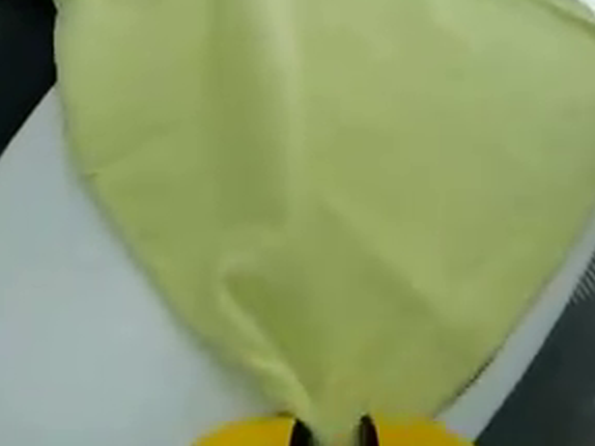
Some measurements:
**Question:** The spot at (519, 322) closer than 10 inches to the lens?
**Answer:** Yes.

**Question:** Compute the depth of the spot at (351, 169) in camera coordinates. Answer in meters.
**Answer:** 0.165 meters.

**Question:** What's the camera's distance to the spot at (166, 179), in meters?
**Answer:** 0.155 meters.

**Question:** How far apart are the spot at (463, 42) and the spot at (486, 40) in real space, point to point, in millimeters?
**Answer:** 18 millimeters.

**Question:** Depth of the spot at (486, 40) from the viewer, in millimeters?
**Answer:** 216 millimeters.

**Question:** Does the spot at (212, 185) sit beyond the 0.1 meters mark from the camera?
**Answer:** Yes.

